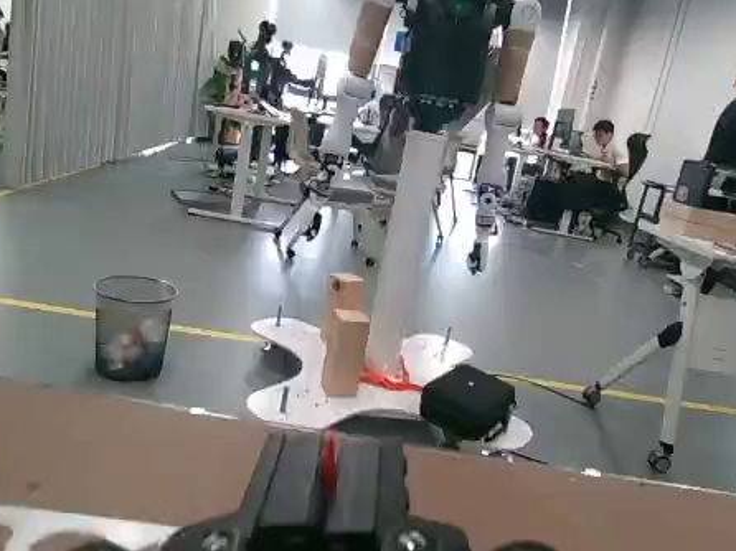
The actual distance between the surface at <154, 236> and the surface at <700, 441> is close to 2.92 metres.
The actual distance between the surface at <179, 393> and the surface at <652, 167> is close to 6.04 metres.
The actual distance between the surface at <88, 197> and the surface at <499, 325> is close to 2.88 metres.
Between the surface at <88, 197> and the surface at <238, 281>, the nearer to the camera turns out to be the surface at <238, 281>.
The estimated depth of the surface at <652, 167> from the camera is 6.63 metres.
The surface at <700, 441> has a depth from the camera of 2.33 metres.
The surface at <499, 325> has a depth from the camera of 3.25 metres.
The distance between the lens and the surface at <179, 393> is 1.99 metres.
